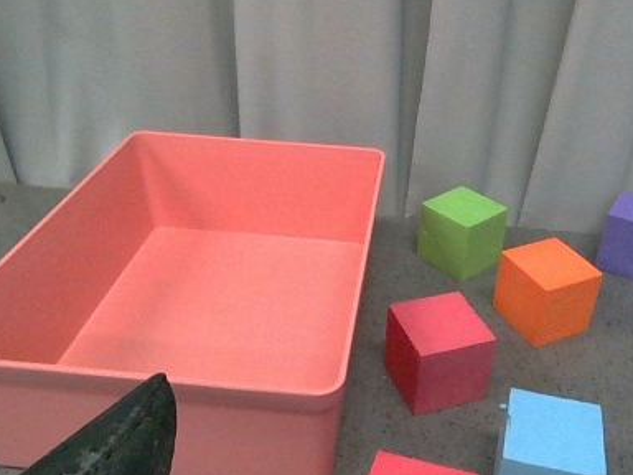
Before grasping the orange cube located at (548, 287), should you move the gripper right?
Yes
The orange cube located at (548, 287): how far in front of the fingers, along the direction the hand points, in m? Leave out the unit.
0.38
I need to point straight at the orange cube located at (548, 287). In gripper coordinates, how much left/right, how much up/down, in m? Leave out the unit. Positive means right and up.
[0.12, -0.20]
